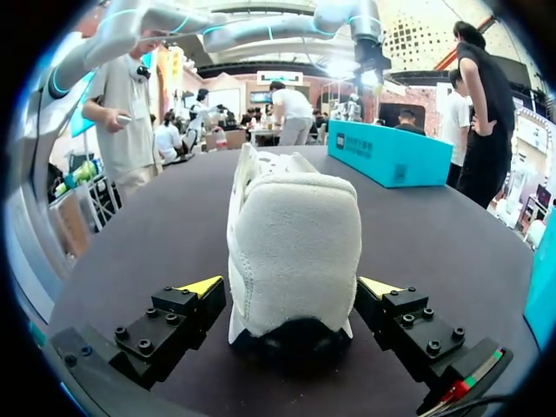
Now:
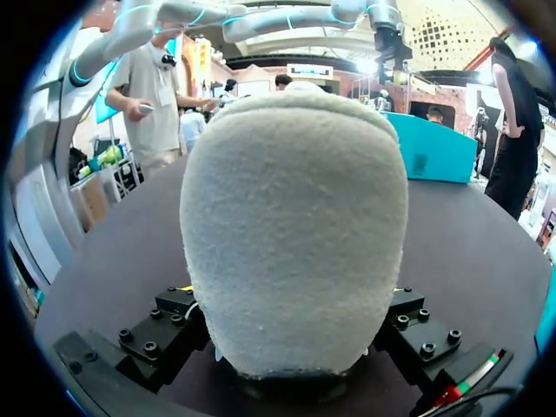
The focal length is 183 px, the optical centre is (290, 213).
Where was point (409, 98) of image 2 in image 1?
[379, 100]
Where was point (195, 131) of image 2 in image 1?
[168, 144]
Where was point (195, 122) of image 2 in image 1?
[168, 134]
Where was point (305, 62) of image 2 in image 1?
[275, 69]
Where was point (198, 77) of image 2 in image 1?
[170, 87]
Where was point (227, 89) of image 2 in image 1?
[199, 99]
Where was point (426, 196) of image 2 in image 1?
[408, 203]
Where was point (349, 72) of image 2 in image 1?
[319, 77]
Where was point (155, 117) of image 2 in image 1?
[128, 131]
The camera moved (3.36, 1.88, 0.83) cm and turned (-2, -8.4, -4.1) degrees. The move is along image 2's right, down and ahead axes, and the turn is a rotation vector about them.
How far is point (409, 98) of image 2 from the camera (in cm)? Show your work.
Match in image 1: (379, 100)
Lens distortion: too large to triangulate
Depth by eye: about 389.6 cm
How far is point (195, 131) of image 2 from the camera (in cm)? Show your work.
Match in image 1: (168, 144)
Lens distortion: too large to triangulate
Depth by eye: about 208.5 cm
